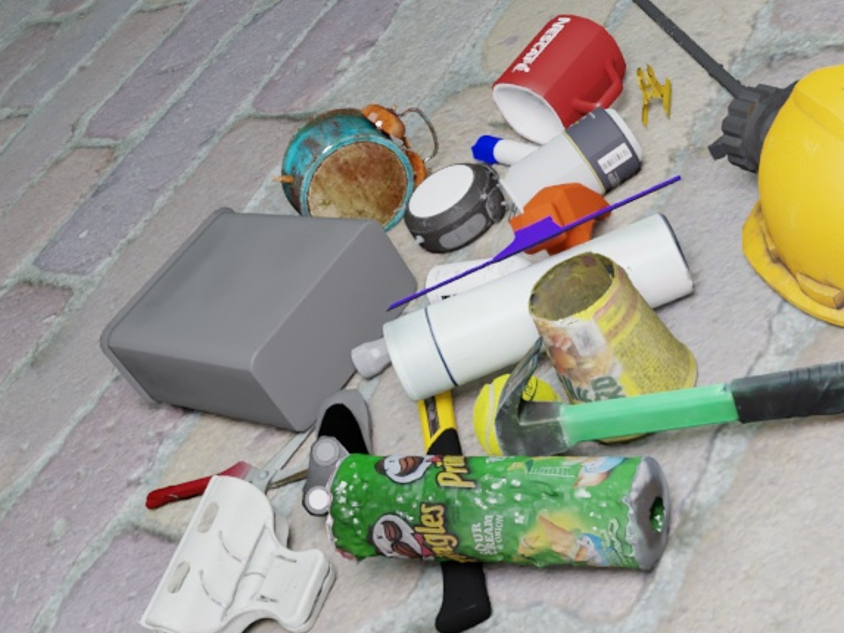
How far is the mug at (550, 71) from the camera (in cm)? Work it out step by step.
Edges: (510, 128), (612, 36)
Real size across the line of sight ~ 12.6 cm
Apparent size = sqrt((612 - 510)**2 + (128 - 36)**2) = 137 px
Focal length ~ 1350 px
Distance from the camera = focal length * real size / apparent size = 1350 * 12.6 / 137 = 124.2 cm
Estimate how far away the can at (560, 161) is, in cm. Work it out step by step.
Edges: (514, 210), (633, 131)
Real size across the line of sight ~ 12.2 cm
Apparent size = sqrt((633 - 514)**2 + (210 - 131)**2) = 143 px
Distance from the camera = focal length * real size / apparent size = 1350 * 12.2 / 143 = 115.2 cm
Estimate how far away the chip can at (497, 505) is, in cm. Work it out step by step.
Edges: (329, 507), (668, 514)
Real size across the line of sight ~ 22.1 cm
Apparent size = sqrt((668 - 329)**2 + (514 - 507)**2) = 339 px
Distance from the camera = focal length * real size / apparent size = 1350 * 22.1 / 339 = 88.0 cm
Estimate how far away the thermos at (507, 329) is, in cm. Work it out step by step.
Edges: (390, 366), (683, 250)
Real size across the line of sight ~ 23.7 cm
Apparent size = sqrt((683 - 390)**2 + (366 - 250)**2) = 315 px
Distance from the camera = focal length * real size / apparent size = 1350 * 23.7 / 315 = 101.6 cm
